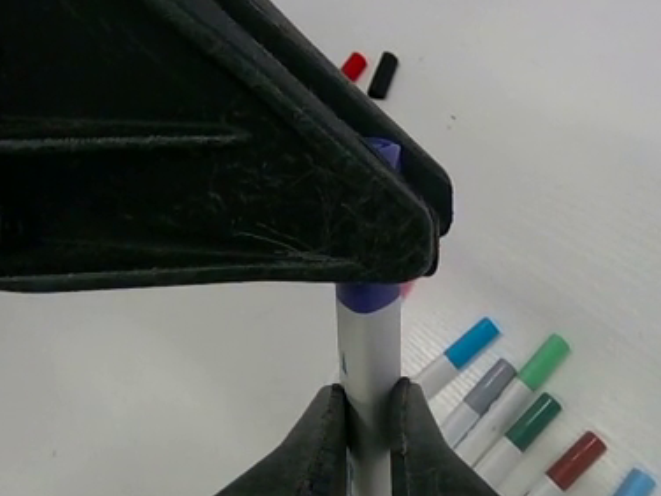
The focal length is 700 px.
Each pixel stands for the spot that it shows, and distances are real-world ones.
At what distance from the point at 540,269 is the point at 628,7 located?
0.174 m

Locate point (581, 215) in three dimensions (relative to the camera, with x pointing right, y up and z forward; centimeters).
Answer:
(13.5, 1.8, 36.6)

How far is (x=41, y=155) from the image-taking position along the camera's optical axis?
115 millimetres

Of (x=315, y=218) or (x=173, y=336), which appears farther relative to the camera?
(x=173, y=336)

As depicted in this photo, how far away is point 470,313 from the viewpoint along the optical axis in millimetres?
368

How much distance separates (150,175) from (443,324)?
0.905 feet

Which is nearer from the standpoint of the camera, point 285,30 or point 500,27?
point 285,30

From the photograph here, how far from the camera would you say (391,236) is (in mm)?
115

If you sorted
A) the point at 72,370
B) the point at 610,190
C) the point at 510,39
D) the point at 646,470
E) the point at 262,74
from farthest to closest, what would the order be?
the point at 72,370, the point at 510,39, the point at 610,190, the point at 646,470, the point at 262,74

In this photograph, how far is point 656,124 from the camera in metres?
0.371

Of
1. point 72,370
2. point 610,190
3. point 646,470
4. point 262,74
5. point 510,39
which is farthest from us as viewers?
point 72,370

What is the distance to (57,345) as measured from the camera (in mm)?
479

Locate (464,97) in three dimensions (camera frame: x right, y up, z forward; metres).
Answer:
(0.083, 0.092, 0.429)

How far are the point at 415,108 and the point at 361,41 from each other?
0.075m

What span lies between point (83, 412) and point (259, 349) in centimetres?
12.7

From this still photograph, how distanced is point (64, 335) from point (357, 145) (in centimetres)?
41.7

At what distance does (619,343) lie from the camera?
329mm

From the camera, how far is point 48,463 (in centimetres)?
43.9

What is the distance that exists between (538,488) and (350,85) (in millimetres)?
252

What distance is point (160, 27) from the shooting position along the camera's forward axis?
0.106 metres

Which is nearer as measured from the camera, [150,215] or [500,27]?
[150,215]

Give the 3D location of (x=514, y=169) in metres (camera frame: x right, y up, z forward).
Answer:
(0.105, 0.045, 0.394)

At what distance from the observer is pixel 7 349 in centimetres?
49.6
